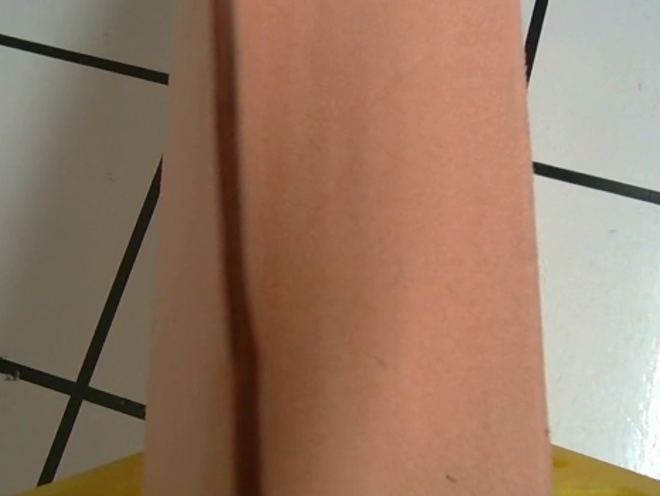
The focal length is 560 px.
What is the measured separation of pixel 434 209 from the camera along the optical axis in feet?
0.20

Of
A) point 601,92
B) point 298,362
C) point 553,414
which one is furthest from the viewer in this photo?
point 601,92

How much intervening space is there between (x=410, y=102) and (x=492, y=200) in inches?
0.56

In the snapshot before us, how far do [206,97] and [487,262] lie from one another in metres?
0.04

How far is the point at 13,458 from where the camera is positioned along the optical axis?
0.16 meters

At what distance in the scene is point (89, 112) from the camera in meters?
0.18

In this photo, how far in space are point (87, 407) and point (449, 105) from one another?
142 millimetres

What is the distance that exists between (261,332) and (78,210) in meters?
0.14

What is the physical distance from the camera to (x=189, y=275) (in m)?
0.06

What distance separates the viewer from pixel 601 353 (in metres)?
0.15

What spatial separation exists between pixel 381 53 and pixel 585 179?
12.1 centimetres

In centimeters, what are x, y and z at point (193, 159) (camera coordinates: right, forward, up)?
(-1.5, 6.3, 1.0)

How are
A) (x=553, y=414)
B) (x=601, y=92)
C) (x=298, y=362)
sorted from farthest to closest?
(x=601, y=92) → (x=553, y=414) → (x=298, y=362)

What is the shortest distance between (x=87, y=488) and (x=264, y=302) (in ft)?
0.13

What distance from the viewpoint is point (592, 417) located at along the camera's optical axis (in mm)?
147

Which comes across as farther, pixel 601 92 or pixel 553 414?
pixel 601 92

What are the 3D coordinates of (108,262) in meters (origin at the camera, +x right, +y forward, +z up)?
(-0.067, 0.170, -0.005)

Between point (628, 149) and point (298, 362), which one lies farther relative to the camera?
point (628, 149)

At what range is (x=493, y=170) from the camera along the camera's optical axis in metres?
0.06

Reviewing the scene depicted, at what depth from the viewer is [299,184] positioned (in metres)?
0.06

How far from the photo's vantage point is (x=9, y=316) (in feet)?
0.56

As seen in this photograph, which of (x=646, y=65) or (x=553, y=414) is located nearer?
(x=553, y=414)

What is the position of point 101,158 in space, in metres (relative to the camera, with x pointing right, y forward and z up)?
(-0.072, 0.179, 0.028)
